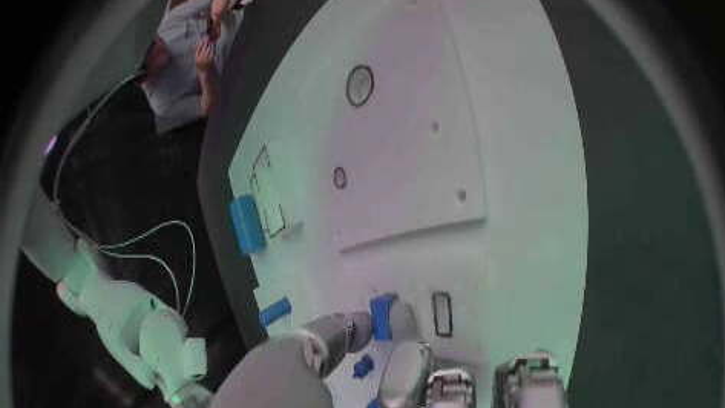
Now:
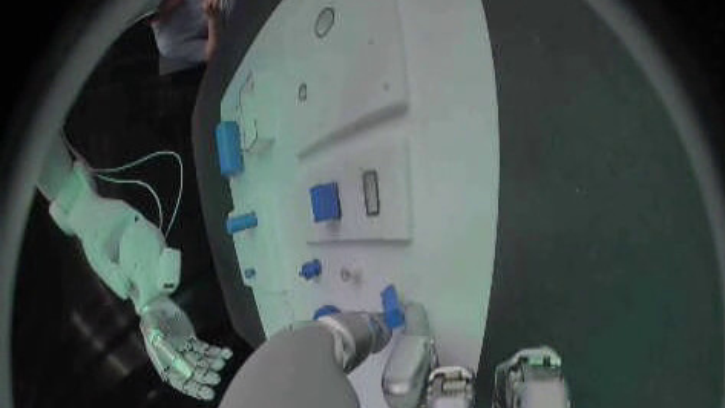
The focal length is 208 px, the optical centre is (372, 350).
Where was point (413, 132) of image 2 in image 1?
[490, 251]
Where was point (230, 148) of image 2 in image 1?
[249, 224]
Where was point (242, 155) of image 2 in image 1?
[264, 234]
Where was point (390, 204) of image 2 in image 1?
[463, 327]
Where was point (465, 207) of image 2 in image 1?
[542, 335]
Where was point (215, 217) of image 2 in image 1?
[236, 286]
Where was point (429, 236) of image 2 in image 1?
[504, 358]
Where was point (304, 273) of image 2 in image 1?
[357, 374]
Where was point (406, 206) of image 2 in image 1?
[483, 332]
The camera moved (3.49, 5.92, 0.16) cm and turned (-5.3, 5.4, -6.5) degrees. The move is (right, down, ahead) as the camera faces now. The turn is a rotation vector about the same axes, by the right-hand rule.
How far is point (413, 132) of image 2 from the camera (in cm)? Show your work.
In image 1: (490, 251)
Lens distortion: too large to triangulate
Depth by eye ≈ 9.6 cm
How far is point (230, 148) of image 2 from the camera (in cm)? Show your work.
In image 1: (249, 224)
Lens distortion: too large to triangulate
Depth by eye ≈ 18.3 cm
